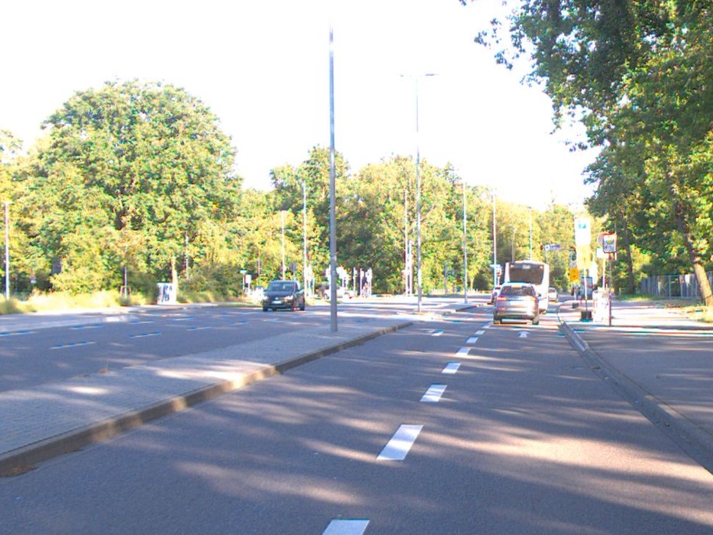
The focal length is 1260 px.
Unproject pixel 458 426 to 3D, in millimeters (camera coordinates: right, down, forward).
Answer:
(1106, 1665, 13789)

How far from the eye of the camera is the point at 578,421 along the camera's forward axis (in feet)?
47.0

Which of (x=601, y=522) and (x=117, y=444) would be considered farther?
(x=117, y=444)

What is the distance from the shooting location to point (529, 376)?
21.4m

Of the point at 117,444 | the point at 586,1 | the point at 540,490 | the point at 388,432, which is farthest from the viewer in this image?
the point at 586,1

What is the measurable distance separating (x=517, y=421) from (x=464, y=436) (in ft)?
5.33

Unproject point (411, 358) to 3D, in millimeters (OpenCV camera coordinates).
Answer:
(1127, 1768, 25882)

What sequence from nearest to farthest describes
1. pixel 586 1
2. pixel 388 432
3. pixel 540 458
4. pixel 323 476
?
pixel 323 476
pixel 540 458
pixel 388 432
pixel 586 1

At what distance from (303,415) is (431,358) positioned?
36.5ft

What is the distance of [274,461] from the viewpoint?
11076mm

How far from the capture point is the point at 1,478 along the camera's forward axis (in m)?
10.2

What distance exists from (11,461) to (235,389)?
764 cm

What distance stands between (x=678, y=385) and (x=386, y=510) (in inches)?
389

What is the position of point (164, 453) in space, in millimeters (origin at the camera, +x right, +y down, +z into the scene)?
(-1726, 1614, 11769)

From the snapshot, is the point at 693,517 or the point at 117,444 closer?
the point at 693,517

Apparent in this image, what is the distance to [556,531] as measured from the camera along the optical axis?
25.9 ft

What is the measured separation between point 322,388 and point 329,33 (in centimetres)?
2137

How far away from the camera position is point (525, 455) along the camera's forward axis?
37.5 feet

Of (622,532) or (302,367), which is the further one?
(302,367)

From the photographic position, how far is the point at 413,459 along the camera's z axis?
36.6 feet

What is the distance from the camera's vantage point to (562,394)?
59.4ft

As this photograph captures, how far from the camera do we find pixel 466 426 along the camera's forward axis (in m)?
13.8

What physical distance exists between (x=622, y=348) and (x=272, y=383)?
10880 mm
